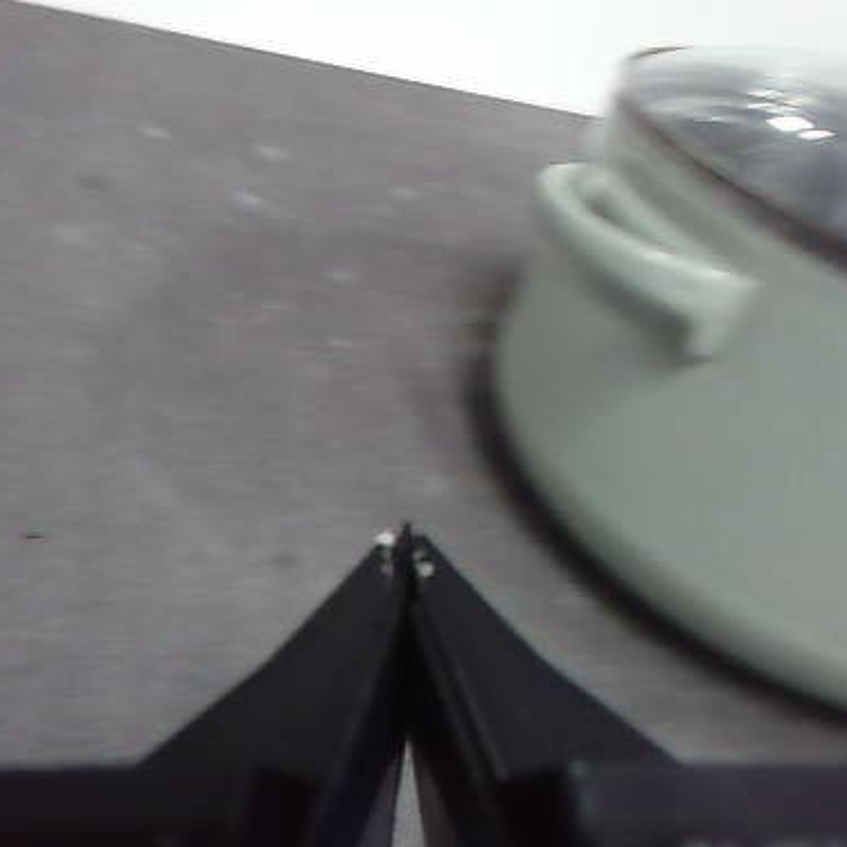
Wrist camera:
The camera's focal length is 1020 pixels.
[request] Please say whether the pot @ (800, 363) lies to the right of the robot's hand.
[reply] yes
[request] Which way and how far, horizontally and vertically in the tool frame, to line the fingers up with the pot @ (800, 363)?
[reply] 10.2 cm to the right, then 2.1 cm down.
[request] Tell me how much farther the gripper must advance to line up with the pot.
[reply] 13.2 cm.
